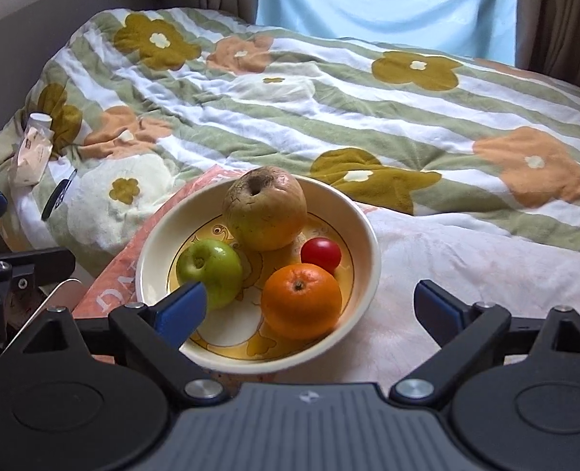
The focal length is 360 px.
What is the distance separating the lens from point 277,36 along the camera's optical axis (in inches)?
43.45

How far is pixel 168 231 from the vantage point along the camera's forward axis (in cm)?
32.2

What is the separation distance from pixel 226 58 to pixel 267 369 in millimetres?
1116

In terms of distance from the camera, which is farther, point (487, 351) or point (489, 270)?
point (489, 270)

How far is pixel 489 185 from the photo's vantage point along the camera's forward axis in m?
0.599

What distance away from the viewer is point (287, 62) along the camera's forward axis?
1.009 metres

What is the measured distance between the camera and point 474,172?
2.076 ft

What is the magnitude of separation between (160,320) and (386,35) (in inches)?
60.27

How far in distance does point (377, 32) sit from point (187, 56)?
2.591 ft

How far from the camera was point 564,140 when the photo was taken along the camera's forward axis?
68.5 centimetres

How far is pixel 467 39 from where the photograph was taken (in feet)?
3.863

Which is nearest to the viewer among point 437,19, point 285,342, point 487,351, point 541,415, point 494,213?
point 541,415

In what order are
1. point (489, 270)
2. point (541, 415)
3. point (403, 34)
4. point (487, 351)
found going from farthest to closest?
point (403, 34)
point (489, 270)
point (487, 351)
point (541, 415)

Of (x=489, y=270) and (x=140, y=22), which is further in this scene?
(x=140, y=22)

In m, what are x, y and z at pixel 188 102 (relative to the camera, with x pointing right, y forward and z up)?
(-0.293, 0.944, 0.372)

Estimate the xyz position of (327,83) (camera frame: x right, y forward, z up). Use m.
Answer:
(0.098, 0.900, 0.407)

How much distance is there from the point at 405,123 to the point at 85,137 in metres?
0.816

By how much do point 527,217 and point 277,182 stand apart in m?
0.535

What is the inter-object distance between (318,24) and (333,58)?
1.801ft

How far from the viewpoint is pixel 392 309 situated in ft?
0.911

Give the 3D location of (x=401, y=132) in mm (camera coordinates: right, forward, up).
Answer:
(247, 746, 226)

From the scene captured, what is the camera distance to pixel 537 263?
0.290m

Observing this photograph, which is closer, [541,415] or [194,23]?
[541,415]
